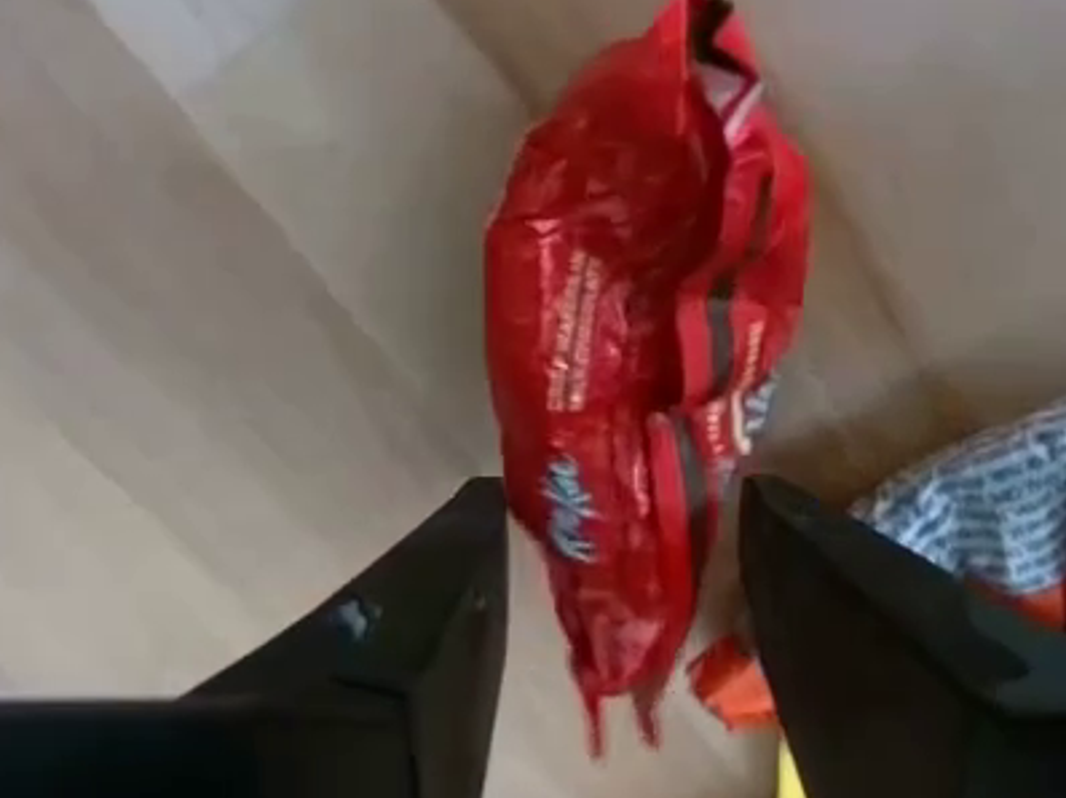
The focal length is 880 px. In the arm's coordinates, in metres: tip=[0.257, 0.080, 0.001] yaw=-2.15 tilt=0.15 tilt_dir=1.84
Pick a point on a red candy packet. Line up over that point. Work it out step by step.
Red candy packet: pixel (636, 357)
Going straight down, the gripper lands at: (647, 525)
Error right in the image ≈ -0.002 m
Error up in the image ≈ 0.029 m
Image right, in the arm's axes = (cos(yaw), sin(yaw)) = (cos(-2.15), sin(-2.15)) = (-0.547, -0.837)
Image up, in the arm's axes = (-sin(yaw), cos(yaw)) = (0.837, -0.547)
Move = error right · image right + error up · image up = -0.002 · (-0.547, -0.837) + 0.029 · (0.837, -0.547) = (0.025, -0.014) m
New position = tip + move = (0.257, 0.080) + (0.025, -0.014) = (0.282, 0.066) m
Length of the move = √(0.025² + (-0.014)²) = 0.029 m
Lined up to begin with (within 0.02 m)? 0.029 ≥ 0.02, so no
